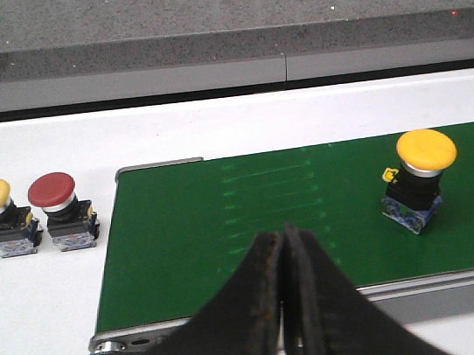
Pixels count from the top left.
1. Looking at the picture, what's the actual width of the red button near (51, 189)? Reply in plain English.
roughly 3.8 centimetres
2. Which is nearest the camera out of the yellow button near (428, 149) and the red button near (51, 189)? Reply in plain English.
It looks like the yellow button is nearer.
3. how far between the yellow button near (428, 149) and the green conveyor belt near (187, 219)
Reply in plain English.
~19.3 centimetres
